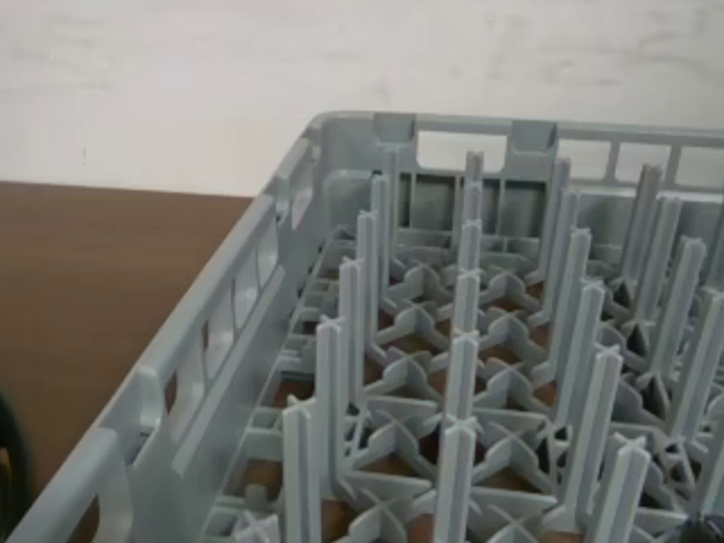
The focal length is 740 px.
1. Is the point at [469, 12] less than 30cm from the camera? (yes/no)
no
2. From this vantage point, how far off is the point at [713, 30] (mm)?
Close to 559mm.
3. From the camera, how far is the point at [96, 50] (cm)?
It's about 60.7cm away.
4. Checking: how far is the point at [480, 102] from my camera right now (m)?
About 0.600m from the camera.
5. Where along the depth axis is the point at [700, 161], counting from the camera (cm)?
Its depth is about 55.3cm.
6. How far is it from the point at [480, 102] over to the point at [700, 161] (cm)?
Around 17.1cm.
